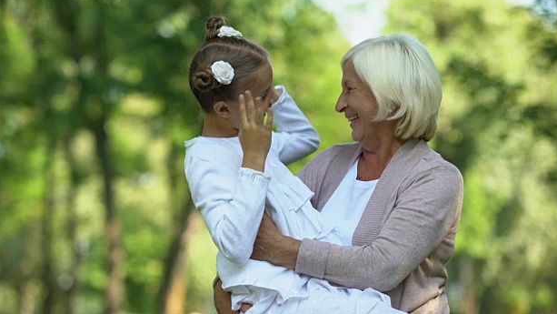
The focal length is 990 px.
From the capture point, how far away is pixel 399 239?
10.2 feet

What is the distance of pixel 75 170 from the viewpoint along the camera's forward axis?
20498 mm

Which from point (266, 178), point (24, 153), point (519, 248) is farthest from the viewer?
point (519, 248)

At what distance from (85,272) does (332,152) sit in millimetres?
25421

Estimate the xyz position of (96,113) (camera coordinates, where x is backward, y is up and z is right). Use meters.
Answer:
(-16.33, 0.72, -3.00)

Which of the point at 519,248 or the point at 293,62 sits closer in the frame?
the point at 293,62

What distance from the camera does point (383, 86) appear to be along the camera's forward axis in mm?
3291

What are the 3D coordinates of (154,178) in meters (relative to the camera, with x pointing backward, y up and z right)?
(-27.13, -0.60, -3.42)

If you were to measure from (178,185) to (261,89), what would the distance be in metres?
20.3

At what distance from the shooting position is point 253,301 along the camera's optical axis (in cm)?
318

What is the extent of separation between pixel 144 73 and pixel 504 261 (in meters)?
14.8

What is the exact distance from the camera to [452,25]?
79.9 feet

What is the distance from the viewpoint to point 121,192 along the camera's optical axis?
2726cm

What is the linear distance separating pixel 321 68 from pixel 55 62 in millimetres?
4778

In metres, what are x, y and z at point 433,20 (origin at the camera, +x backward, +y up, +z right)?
(-23.97, 3.30, 3.77)

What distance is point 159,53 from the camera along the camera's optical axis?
49.7 feet

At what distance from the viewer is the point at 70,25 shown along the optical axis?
17223 mm

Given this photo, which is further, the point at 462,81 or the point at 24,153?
the point at 24,153

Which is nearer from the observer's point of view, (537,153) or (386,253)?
(386,253)

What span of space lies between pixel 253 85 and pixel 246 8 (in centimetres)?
1165

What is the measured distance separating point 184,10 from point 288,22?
182cm

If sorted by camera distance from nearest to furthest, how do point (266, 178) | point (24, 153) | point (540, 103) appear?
point (266, 178)
point (540, 103)
point (24, 153)

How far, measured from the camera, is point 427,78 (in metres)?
3.29
